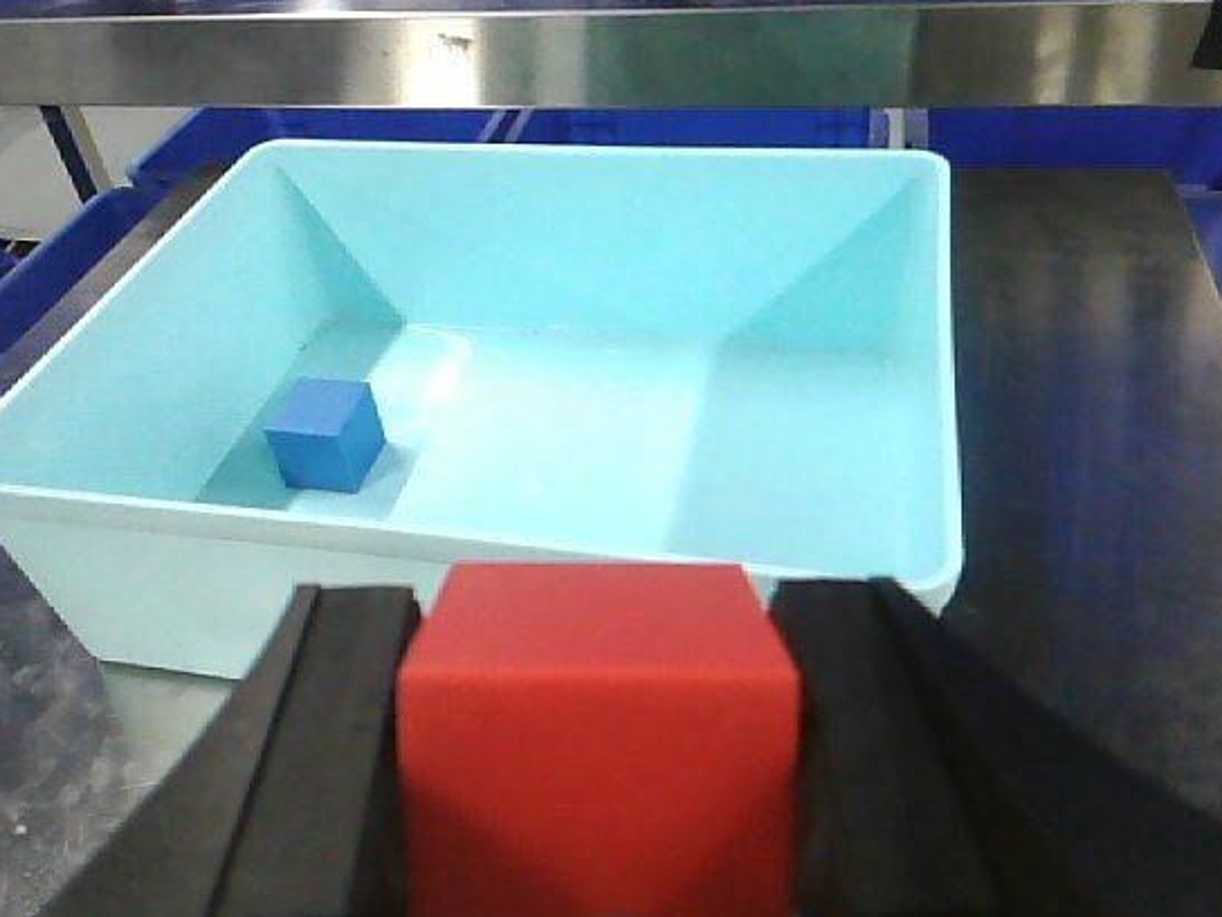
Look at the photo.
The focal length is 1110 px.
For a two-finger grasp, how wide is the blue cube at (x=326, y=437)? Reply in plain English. roughly 5.3 cm
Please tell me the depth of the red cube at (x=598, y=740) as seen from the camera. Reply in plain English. Around 9.3 cm.
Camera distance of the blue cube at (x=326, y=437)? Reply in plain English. About 46.1 cm.
